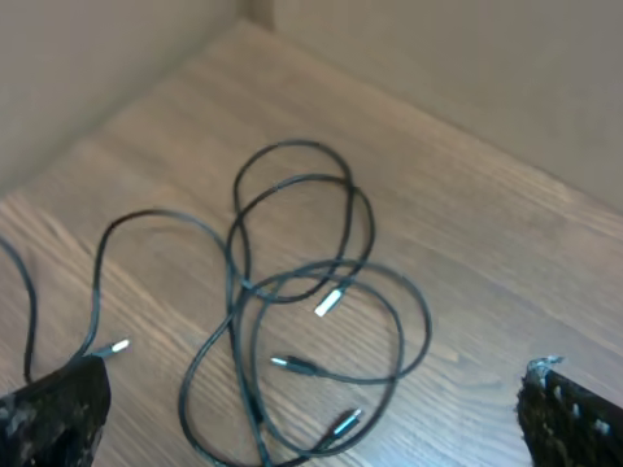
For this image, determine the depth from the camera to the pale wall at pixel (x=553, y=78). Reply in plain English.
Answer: In this image, the depth of the pale wall at pixel (x=553, y=78) is roughly 412 mm.
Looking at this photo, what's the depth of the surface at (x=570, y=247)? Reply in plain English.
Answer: In this image, the depth of the surface at (x=570, y=247) is roughly 445 mm.
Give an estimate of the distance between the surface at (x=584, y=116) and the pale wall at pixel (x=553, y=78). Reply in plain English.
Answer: A string stretched from the surface at (x=584, y=116) to the pale wall at pixel (x=553, y=78) would measure 51 mm.
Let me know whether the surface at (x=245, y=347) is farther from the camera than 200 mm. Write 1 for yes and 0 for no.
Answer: 1
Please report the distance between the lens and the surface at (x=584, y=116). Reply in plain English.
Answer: The camera's distance to the surface at (x=584, y=116) comes out to 419 mm.
